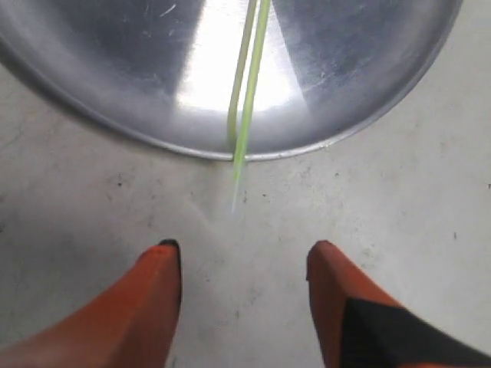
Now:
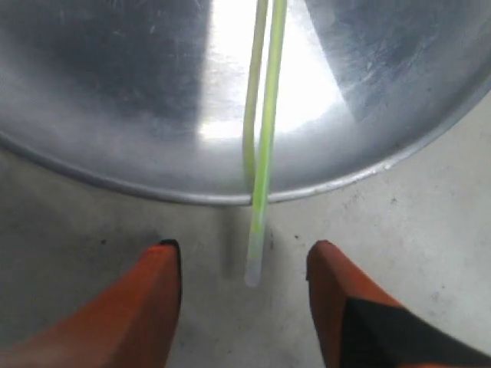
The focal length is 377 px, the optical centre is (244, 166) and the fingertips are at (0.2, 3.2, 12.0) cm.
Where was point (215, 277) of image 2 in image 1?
[200, 218]
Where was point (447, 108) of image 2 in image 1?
[376, 106]
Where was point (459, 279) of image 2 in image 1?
[385, 240]
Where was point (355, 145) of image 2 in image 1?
[309, 126]
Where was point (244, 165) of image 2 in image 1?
[227, 132]
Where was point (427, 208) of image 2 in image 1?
[361, 183]
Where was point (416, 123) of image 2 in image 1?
[353, 116]
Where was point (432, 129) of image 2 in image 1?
[364, 119]
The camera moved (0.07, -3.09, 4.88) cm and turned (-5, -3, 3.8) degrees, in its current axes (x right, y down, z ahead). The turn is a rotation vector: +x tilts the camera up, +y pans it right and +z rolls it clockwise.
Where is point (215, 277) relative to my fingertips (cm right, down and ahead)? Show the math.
Match in image 1: (200, 218)
Lens distortion: small
Without the rotation = (200, 218) rotated by (5, 3, -3.8) degrees = (223, 187)
Shift in y = 187 - 277 = -90 px
Pixels from centre = 187 - 166 = 21 px
Depth = (focal length · move down - pixels from centre · move ahead) / shift = (377 · (-3.09) - 21 · 4.88) / (-90) = (-1164.93 - 102.48) / (-90) = -1267.41 / (-90) = 14.1 cm
Right of the camera = (x - centre x) · depth / focal length = (215 - 244) · 14.1 / 377 = -1.1 cm
Down from the camera = (y - centre y) · depth / focal length = (277 - 166) · 14.1 / 377 = 4.2 cm
From the fingertips = (right, down, depth) - fingertips = (-1.1, 4.2, 14.1) - (0.2, 3.2, 12.0) = (-1.3, 1.0, 2.1) cm
Between the fingers? no
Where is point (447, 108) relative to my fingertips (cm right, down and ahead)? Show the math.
Match in image 1: (376, 106)
Lens distortion: small
Without the rotation = (376, 106) rotated by (5, 3, -3.8) degrees = (396, 60)
Shift in x = 396 - 447 = -51 px
Pixels from centre = 396 - 244 = 152 px
Depth = (focal length · move right - pixels from centre · move ahead) / shift = (377 · 0.07 - 152 · 4.88) / (-51) = (26.39 - 741.76) / (-51) = -715.37 / (-51) = 14.0 cm
Right of the camera = (x - centre x) · depth / focal length = (447 - 244) · 14.0 / 377 = 7.5 cm
Down from the camera = (y - centre y) · depth / focal length = (108 - 166) · 14.0 / 377 = -2.2 cm
From the fingertips = (right, down, depth) - fingertips = (7.5, -2.2, 14.0) - (0.2, 3.2, 12.0) = (7.3, -5.4, 2.0) cm
Between the fingers? no
